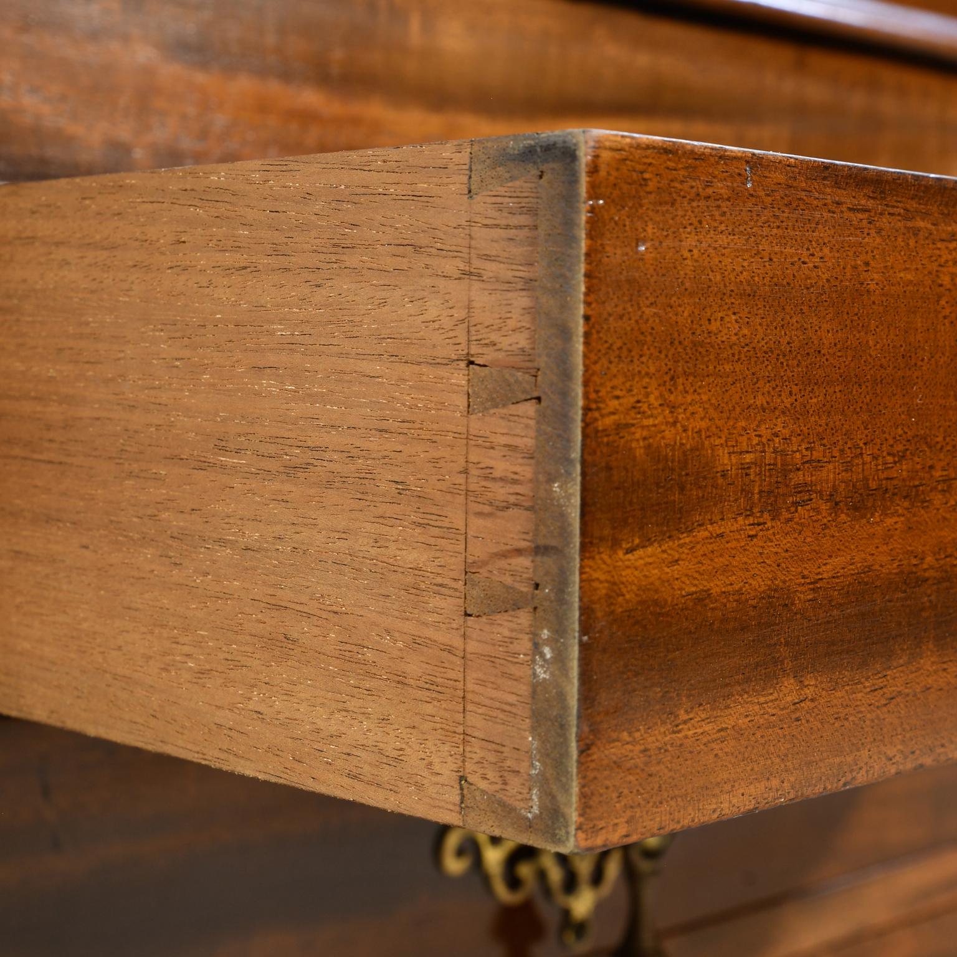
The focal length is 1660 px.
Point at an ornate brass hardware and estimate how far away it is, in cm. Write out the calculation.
Pixel: (561, 878)
Opposite edges: (438, 848), (649, 903)
Size in pixels = √((649 − 438)² + (903 − 848)²) = 218 px
Physical size ≈ 5.5 cm
Distance from the camera = focal length × physical size / size in pixels = 1660 × 5.5 / 218 = 41.9 cm
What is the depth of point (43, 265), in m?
0.28
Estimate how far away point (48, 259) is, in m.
0.28
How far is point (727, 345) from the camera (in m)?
0.24
